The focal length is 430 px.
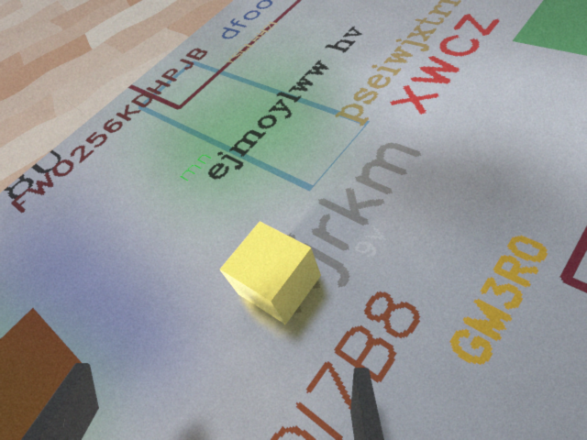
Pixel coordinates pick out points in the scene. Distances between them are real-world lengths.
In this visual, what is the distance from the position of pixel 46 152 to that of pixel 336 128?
0.573 ft

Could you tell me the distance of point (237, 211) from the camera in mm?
195

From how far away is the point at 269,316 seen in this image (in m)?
0.161

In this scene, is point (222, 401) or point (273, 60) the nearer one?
point (222, 401)

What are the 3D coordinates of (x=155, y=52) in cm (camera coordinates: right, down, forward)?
(-9.5, -11.5, 29.5)

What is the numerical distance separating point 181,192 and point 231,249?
0.047m

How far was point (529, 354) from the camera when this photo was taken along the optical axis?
134 mm

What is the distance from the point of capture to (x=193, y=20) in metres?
0.308

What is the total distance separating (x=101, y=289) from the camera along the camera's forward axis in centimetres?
18.7

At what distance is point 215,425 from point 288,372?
2.9 cm

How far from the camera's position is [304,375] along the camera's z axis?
0.146 metres

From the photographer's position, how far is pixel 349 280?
162 millimetres

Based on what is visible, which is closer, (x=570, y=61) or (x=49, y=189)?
(x=570, y=61)

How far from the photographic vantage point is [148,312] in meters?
0.175

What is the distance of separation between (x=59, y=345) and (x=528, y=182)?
20.0 centimetres

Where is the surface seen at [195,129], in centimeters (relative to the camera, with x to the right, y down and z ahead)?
(-5.3, -4.9, 23.5)

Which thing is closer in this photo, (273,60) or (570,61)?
(570,61)
